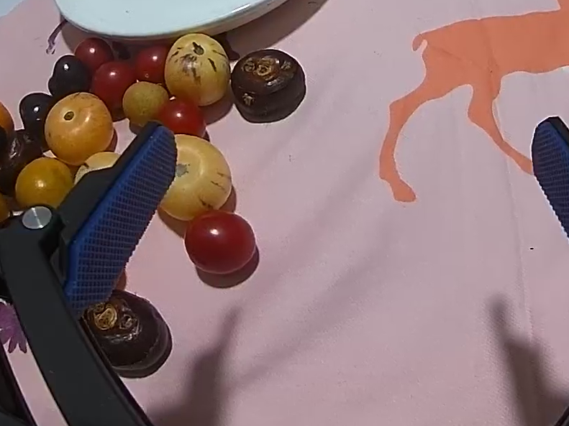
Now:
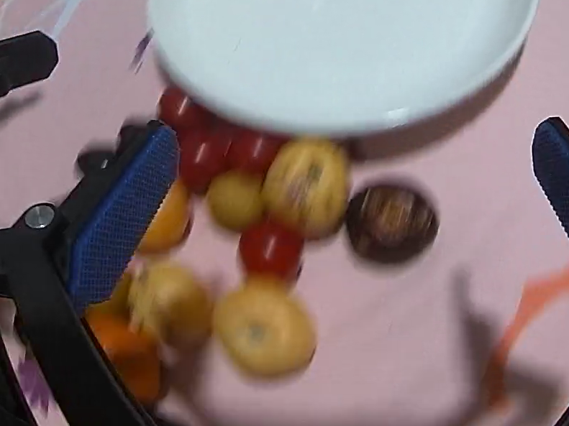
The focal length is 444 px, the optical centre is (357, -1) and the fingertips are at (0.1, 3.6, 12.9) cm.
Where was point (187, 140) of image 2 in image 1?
[101, 71]
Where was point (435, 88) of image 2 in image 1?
out of view
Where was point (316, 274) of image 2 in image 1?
[220, 139]
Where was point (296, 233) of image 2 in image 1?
[196, 99]
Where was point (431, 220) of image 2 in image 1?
[295, 67]
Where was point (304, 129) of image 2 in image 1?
[185, 31]
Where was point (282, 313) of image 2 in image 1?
[198, 152]
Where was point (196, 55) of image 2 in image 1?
[99, 17]
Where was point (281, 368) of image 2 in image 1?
[210, 202]
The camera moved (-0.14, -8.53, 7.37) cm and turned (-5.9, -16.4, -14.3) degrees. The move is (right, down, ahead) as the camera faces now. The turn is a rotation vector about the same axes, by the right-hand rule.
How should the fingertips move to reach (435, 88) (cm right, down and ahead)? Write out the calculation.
Match in image 1: out of view, so can't triangulate
Depth by eye ≈ 23.0 cm
Right of the camera ≈ 4.2 cm
Down from the camera ≈ 4.7 cm
From the fingertips = (right, down, depth) − fingertips = (4.2, 4.7, 23.0) − (0.1, 3.6, 12.9) = (4.1, 1.1, 10.1) cm
Between the fingers? no
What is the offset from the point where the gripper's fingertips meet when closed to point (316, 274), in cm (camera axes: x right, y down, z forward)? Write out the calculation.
Match in image 1: (220, 139)
Lens distortion: too large to triangulate
Depth by eye ≈ 17.4 cm
Right of the camera ≈ -1.9 cm
Down from the camera ≈ 12.6 cm
From the fingertips = (right, down, depth) − fingertips = (-1.9, 12.6, 17.4) − (0.1, 3.6, 12.9) = (-2.0, 9.0, 4.5) cm
Between the fingers? no
